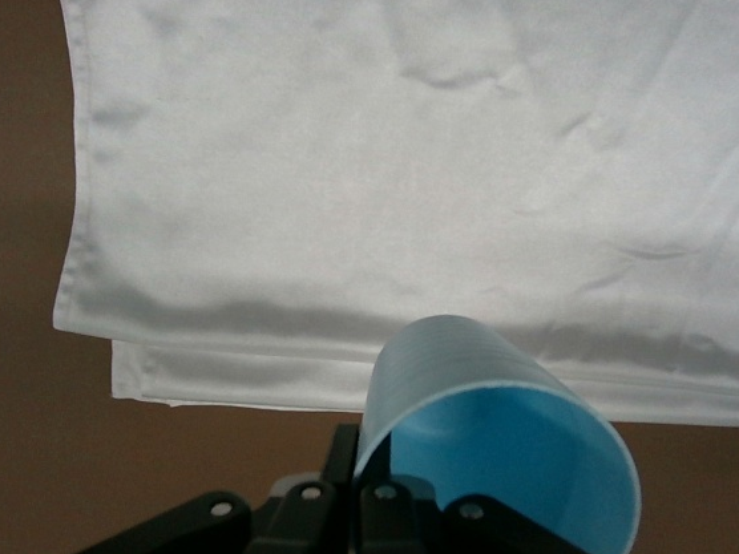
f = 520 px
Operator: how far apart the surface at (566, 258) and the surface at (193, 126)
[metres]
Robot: 0.273 metres
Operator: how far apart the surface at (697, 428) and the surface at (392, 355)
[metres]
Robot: 0.300 metres
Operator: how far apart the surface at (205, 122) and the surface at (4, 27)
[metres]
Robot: 0.153 metres
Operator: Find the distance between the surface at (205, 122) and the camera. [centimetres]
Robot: 35.7 centimetres
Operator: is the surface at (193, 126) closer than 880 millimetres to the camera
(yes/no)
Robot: yes
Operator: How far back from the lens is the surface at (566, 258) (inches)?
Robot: 13.7 inches
